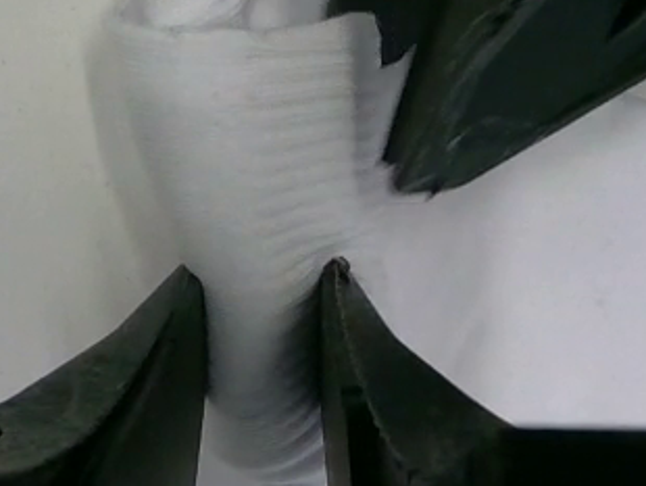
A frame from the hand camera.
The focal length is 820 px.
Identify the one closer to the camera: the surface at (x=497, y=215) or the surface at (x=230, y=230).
Comparing how far the surface at (x=497, y=215) and the surface at (x=230, y=230) are from the camera, the nearer is the surface at (x=230, y=230).
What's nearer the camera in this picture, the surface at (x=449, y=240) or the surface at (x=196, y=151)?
Of the surface at (x=449, y=240) and the surface at (x=196, y=151), nearest the camera position is the surface at (x=196, y=151).
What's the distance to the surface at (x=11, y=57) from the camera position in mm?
The distance from the camera to the surface at (x=11, y=57) is 139 mm.
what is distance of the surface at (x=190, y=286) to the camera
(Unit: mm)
In camera coordinates, the surface at (x=190, y=286) has a depth of 132 mm.
